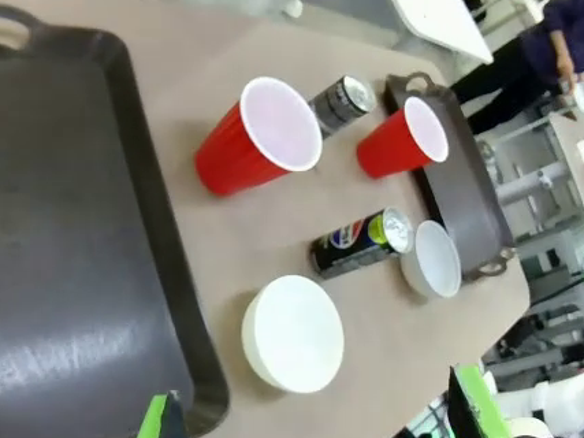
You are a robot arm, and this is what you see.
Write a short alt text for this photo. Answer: Cups, bowls, cans and dark trays sit on a light tabletop, seen from above at an angle.
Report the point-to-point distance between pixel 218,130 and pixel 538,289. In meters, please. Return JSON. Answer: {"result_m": 2.423}
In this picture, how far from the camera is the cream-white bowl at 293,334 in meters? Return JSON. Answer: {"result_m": 0.462}
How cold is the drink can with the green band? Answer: I can't tell its temperature from a photo.
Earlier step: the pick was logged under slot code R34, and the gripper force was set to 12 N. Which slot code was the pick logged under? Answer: The pick was logged under slot code R34.
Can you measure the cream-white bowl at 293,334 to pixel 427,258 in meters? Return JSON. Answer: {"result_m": 0.292}
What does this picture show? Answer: It shows a robot workspace with a light table holding tableware, drink cans and dark trays, with a person and some equipment in the background.
